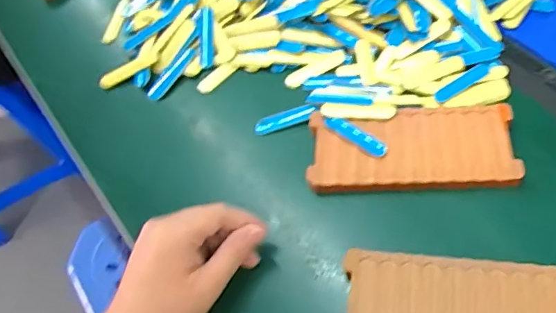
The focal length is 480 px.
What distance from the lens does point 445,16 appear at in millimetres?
445

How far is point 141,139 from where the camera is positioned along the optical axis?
487 millimetres

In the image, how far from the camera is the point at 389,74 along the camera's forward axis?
442 mm

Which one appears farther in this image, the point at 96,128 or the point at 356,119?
the point at 96,128

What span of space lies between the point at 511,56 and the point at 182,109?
0.325 m

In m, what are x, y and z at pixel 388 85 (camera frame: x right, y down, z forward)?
(0.104, -0.067, 0.435)

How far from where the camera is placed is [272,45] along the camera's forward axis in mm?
486

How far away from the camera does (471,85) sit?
422 millimetres

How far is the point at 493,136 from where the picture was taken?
0.383 metres

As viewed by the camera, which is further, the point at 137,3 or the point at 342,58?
the point at 137,3

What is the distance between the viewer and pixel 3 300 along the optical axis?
1595 mm

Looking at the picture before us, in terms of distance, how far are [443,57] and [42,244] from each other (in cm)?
150.0

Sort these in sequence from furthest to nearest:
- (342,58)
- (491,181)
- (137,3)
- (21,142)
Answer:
(21,142) > (137,3) > (342,58) > (491,181)

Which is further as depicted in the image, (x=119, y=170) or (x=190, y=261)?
(x=119, y=170)

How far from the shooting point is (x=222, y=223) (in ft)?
1.186

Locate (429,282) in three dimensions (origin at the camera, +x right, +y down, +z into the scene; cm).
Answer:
(11.0, 9.0, 33.8)

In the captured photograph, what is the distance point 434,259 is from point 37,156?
1271mm

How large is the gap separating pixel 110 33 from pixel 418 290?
41.3 cm

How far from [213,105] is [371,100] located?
159mm

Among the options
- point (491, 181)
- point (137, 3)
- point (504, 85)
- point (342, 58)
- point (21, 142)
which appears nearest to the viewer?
point (491, 181)

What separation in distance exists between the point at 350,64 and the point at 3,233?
1.004 metres

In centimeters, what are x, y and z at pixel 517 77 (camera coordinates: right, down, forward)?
(22.3, -7.4, 41.7)

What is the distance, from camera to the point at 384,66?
448mm
